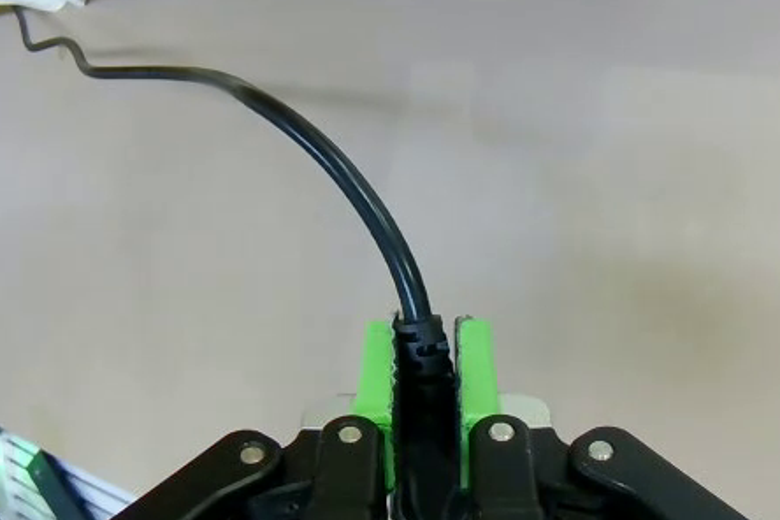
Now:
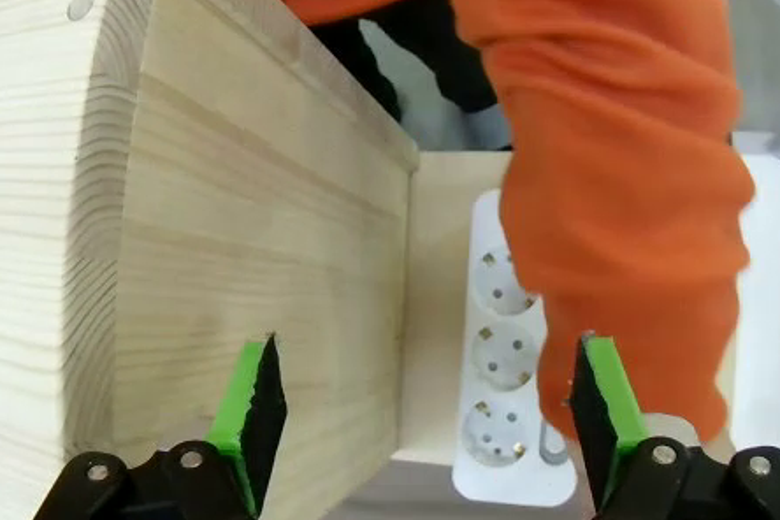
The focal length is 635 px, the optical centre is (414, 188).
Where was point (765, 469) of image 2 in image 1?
on the gripper
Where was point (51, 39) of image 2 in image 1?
out of view
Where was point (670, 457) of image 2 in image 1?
on the gripper
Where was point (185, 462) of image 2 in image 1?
on the gripper
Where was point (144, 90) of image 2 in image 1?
out of view
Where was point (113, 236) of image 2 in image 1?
out of view
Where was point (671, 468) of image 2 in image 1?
on the gripper
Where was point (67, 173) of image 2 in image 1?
out of view
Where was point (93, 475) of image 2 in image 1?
on the gripper
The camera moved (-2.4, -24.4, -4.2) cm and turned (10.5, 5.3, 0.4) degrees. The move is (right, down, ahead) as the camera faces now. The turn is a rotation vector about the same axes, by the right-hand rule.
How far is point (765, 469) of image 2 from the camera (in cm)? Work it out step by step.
Same point in image 1: it moves with the camera, so can't triangulate
Depth by eye: about 8.4 cm
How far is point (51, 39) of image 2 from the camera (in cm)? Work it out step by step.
Same point in image 1: out of view, so can't triangulate
Depth by eye: about 13.0 cm
